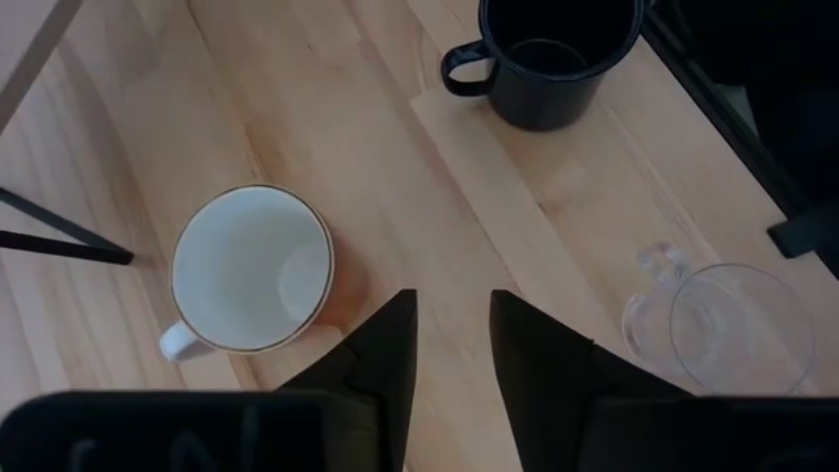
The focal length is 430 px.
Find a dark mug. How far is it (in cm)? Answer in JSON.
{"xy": [555, 41], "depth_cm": 35.6}
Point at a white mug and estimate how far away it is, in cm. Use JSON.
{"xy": [252, 269], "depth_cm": 23.7}
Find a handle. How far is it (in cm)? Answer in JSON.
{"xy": [181, 346], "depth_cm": 24.2}
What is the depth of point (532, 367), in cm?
7.7
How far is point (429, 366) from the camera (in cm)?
32.0
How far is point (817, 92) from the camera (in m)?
0.324
